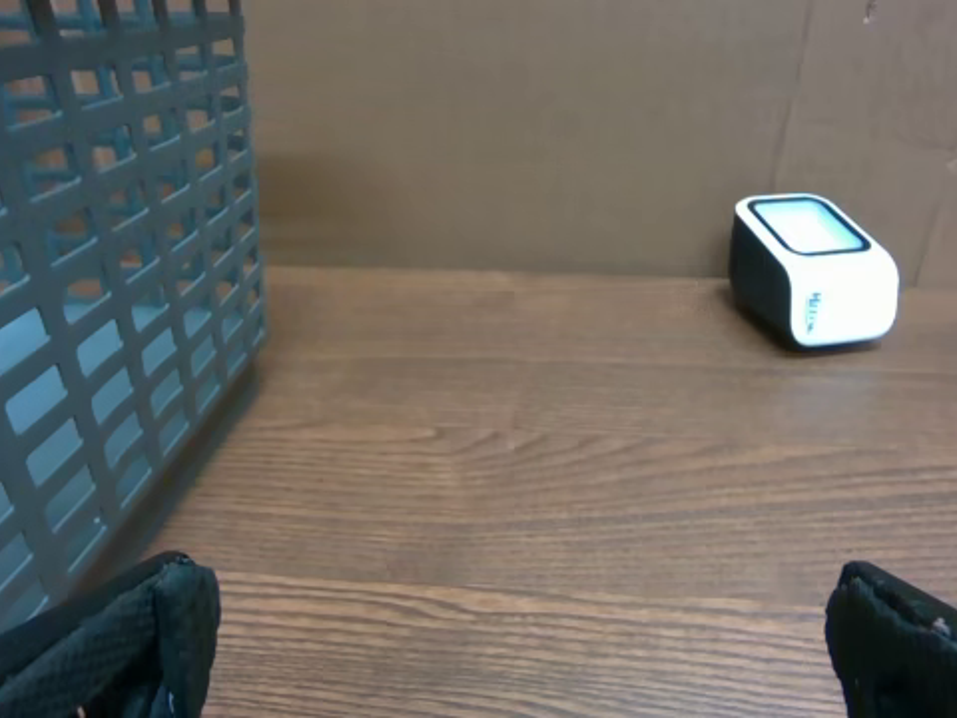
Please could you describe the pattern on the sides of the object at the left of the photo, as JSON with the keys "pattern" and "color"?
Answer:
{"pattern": "grid of open holes", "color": "blue-gray"}
How far should the hand move laterally to line up with the spot @ column 814, row 270?
Answer:
right by 21.1 centimetres
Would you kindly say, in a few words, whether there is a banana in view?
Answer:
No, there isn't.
distance camera the spot @ column 814, row 270
Answer:
approx. 46.0 centimetres
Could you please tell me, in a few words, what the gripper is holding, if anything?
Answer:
Nothing; it's empty.
